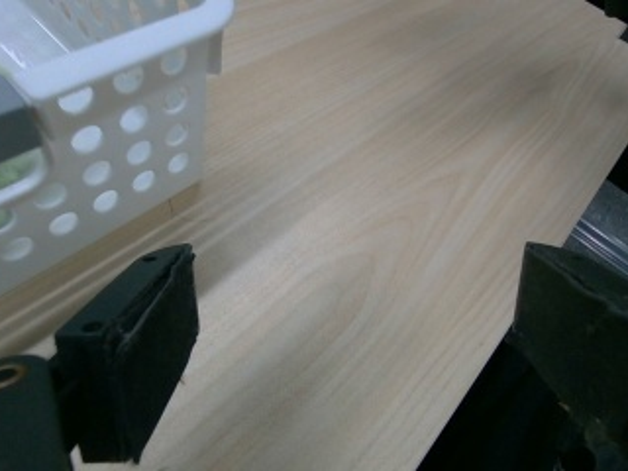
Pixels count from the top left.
Seen from the camera, which is farther off, the surface at (x=77, y=279) or the surface at (x=440, y=77)?
Answer: The surface at (x=440, y=77)
Going by depth from the camera, is the surface at (x=177, y=48) the nearer one relative to the surface at (x=154, y=295)? (Y/N)
Answer: N
The surface at (x=148, y=238) vs the surface at (x=371, y=440), which is nearer the lens?
Answer: The surface at (x=371, y=440)
